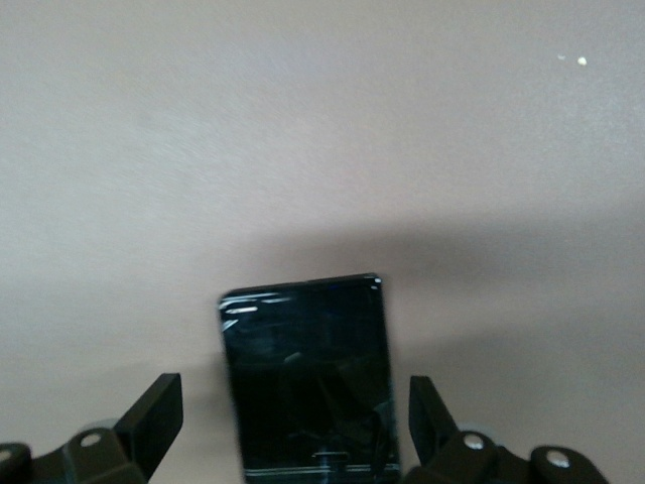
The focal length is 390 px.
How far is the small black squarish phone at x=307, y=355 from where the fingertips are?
1.4 cm
